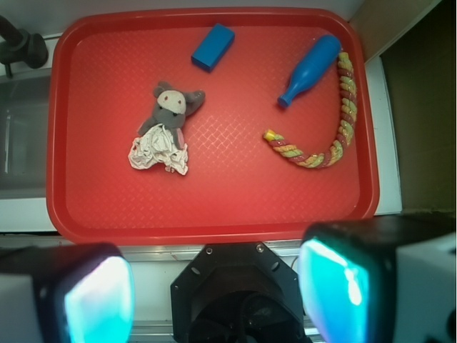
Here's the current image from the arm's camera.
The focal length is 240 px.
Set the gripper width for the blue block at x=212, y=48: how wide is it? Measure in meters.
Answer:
0.031 m
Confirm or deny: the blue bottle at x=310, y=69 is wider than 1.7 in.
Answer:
no
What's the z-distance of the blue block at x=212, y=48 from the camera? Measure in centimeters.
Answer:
29.3 cm
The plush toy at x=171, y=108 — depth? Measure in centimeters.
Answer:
25.2 cm
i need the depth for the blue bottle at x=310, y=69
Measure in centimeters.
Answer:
27.4 cm
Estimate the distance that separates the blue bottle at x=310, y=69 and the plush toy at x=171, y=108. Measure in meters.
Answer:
0.171 m
